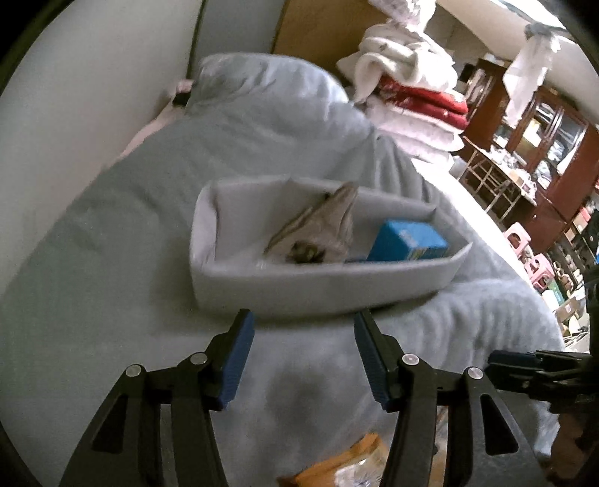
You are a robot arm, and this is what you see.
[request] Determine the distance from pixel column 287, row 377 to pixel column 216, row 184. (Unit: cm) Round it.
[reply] Just about 18 cm.
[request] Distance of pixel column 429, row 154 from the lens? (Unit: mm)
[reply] The camera is 972 mm from pixel column 429, row 154.
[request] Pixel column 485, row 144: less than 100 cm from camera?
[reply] No.
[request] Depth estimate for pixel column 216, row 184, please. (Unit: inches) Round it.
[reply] Close to 8 in.
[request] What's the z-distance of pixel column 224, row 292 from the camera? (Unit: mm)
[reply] Roughly 158 mm.
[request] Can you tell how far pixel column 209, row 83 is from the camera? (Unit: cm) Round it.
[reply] That's 52 cm.
